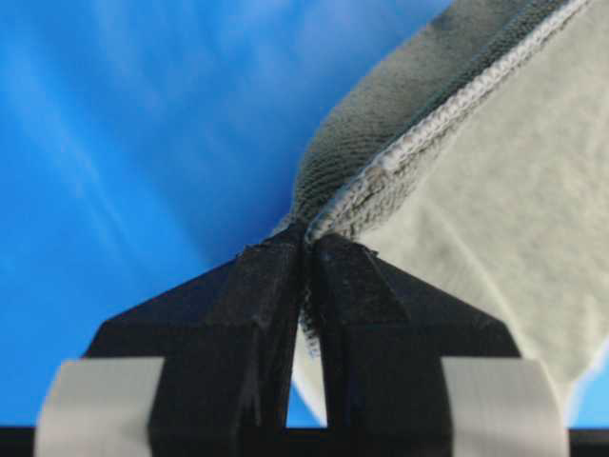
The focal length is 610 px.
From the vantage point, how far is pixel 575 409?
429 mm

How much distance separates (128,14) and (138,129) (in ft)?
0.233

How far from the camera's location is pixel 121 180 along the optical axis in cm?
36.4

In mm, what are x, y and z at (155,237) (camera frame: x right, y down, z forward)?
(-84, 8, 367)

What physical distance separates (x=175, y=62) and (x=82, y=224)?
0.115 m

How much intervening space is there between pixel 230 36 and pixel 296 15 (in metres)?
0.047

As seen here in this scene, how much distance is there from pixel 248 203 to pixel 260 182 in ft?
0.051

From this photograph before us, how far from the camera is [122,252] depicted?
362 millimetres

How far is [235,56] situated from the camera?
1.272 feet

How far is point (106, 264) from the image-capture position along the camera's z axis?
14.14 inches

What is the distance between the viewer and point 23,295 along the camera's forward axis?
34.7 centimetres

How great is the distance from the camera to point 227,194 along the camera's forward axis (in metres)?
0.381

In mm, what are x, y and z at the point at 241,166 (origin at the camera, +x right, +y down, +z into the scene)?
(-33, -37, 384)

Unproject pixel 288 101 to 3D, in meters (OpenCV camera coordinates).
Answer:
(-0.003, -0.080, 0.395)

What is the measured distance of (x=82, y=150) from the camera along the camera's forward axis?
0.359 meters

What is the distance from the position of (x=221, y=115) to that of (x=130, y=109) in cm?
5.5

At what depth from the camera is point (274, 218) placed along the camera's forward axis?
38.8 cm

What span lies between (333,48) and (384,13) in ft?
0.149
